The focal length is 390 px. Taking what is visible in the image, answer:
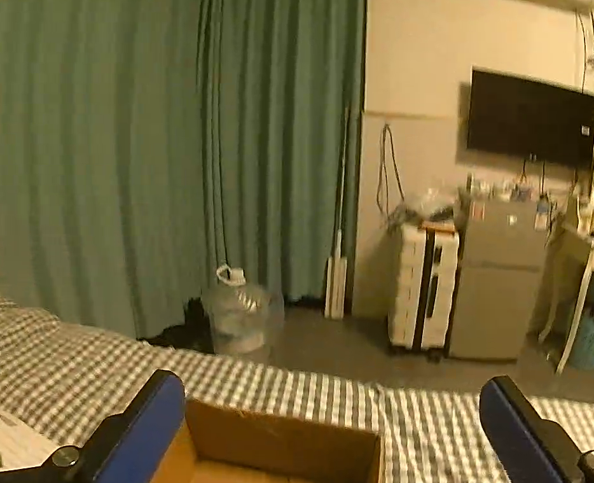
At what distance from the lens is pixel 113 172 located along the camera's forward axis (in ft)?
4.876

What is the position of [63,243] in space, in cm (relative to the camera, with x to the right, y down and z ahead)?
(-86.4, -0.6, 126.5)

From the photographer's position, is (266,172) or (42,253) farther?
(266,172)

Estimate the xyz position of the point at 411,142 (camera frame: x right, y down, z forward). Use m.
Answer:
(0.585, -0.517, 1.932)

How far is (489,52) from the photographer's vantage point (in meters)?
1.691

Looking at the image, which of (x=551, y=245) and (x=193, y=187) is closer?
(x=551, y=245)

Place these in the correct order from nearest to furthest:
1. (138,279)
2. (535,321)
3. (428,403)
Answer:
1. (428,403)
2. (138,279)
3. (535,321)

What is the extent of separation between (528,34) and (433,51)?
21.62 inches

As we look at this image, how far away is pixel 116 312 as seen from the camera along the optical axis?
154.9 centimetres

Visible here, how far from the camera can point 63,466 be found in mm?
64

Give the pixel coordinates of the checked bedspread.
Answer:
(80,366)

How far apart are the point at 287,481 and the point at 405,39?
203.1cm

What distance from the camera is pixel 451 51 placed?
5.745 feet

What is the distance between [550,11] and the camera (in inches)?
59.93

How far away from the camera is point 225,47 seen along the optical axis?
206.1cm

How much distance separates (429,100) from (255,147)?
98.9cm

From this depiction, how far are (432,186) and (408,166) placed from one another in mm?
160

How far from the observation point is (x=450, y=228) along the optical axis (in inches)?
63.78
